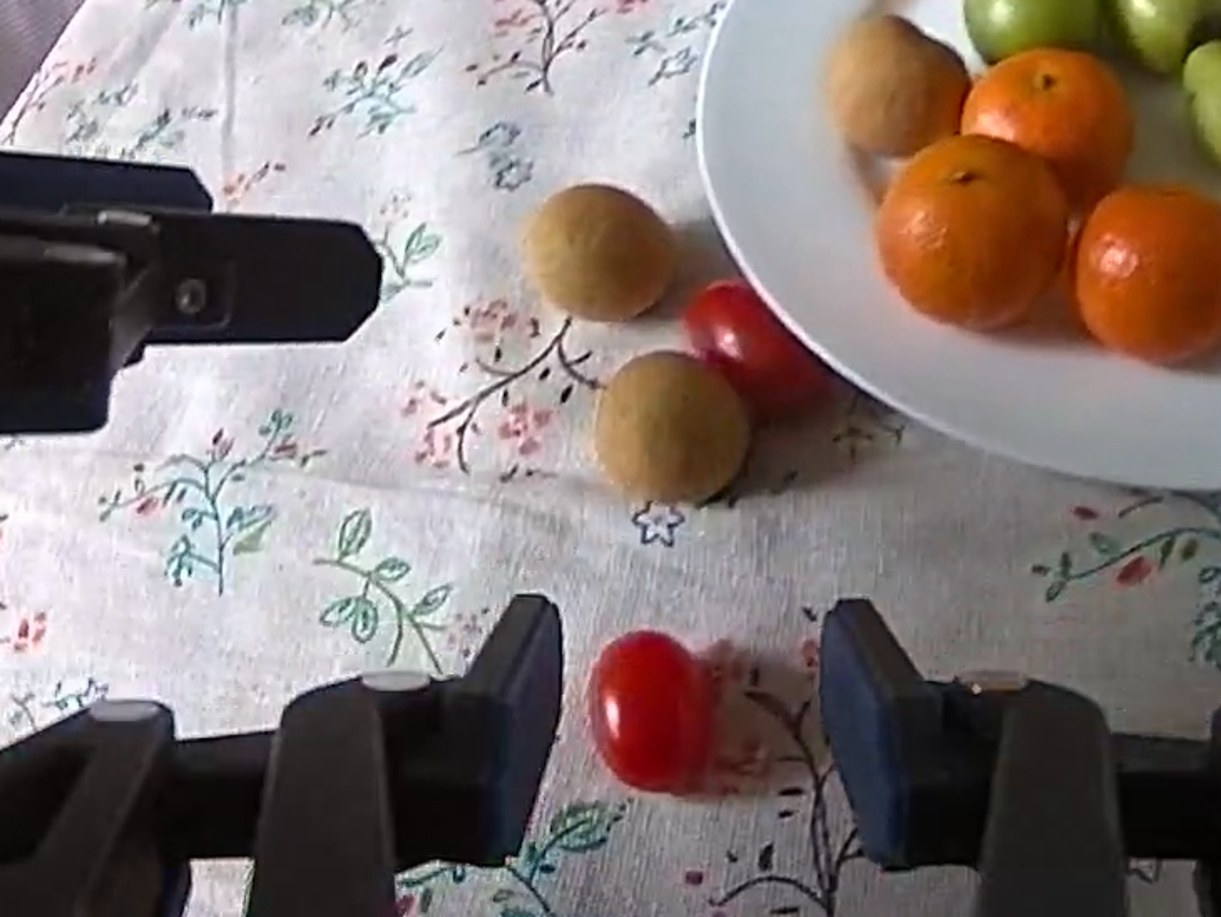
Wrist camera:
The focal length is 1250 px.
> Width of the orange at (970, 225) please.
0.033 m
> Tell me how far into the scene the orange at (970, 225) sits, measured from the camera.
0.200 m
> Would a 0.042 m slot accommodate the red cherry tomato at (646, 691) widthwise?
yes
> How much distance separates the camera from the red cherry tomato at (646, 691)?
0.184 m
